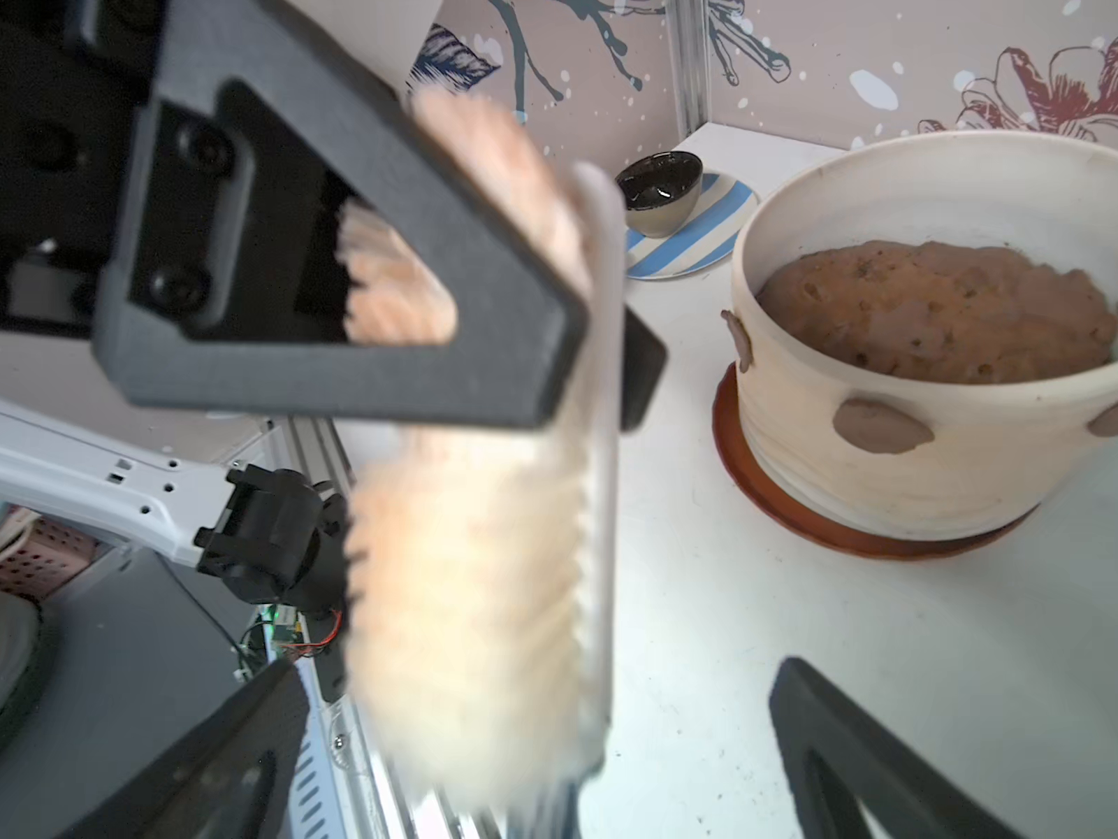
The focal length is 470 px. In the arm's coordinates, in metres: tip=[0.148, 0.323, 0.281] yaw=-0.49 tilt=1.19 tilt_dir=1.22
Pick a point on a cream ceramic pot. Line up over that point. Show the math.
Cream ceramic pot: at (950, 465)
Where the gripper would land: (538, 683)
Offset right in the image ≈ 0.167 m
Offset up in the image ≈ 0.112 m
Image right, in the arm's axes = (cos(yaw), sin(yaw)) = (cos(-0.49), sin(-0.49)) = (0.882, -0.471)
Image up, in the arm's axes = (-sin(yaw), cos(yaw)) = (0.471, 0.882)
Move = offset right × image right + offset up × image up = 0.167 × (0.882, -0.471) + 0.112 × (0.471, 0.882) = (0.200, 0.020) m
Target = tip + move = (0.148, 0.323) + (0.200, 0.020) = (0.348, 0.343) m
Length of the move = √(0.200² + 0.020²) = 0.201 m
Lined up before moving (within 0.02 m)? 0.201 ≥ 0.02, so no
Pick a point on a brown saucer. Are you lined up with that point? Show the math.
Brown saucer: at (797, 516)
Where the gripper would land: (538, 683)
Offset right in the image ≈ 0.117 m
Offset up in the image ≈ 0.146 m
Image right, in the arm's axes = (cos(yaw), sin(yaw)) = (cos(-0.49), sin(-0.49)) = (0.882, -0.471)
Image up, in the arm's axes = (-sin(yaw), cos(yaw)) = (0.471, 0.882)
Move = offset right × image right + offset up × image up = 0.117 × (0.882, -0.471) + 0.146 × (0.471, 0.882) = (0.172, 0.074) m
Target = tip + move = (0.148, 0.323) + (0.172, 0.074) = (0.320, 0.397) m
Length of the move = √(0.172² + 0.074²) = 0.187 m
Lined up (within 0.02 m)? 0.187 ≥ 0.02, so no
